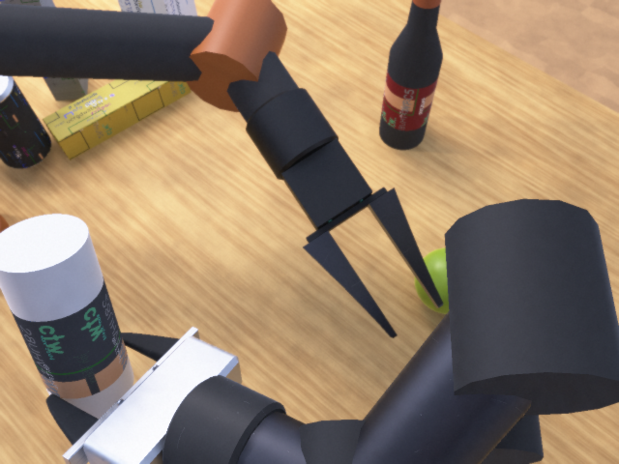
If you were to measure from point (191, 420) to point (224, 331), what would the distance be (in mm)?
303

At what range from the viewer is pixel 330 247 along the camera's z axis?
556 mm

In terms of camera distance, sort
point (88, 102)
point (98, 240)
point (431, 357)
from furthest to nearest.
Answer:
1. point (88, 102)
2. point (98, 240)
3. point (431, 357)

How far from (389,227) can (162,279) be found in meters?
0.29

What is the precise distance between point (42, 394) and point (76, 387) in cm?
26.1

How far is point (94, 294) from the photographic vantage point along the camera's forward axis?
1.279ft

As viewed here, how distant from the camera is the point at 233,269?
0.70 meters

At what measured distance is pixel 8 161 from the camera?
761 millimetres

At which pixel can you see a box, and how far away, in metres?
[109, 112], 0.768 metres

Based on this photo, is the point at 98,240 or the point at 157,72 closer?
the point at 157,72

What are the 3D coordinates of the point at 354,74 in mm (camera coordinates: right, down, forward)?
(63, -221, 848)

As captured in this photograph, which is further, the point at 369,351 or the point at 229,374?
the point at 369,351

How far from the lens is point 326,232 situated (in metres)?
0.56

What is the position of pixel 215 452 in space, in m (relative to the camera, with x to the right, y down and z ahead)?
(-0.055, 0.129, 0.352)

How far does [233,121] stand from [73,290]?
1.564 ft

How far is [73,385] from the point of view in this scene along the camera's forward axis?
41.2cm

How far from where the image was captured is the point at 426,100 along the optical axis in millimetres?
705

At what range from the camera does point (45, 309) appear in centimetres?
37.0
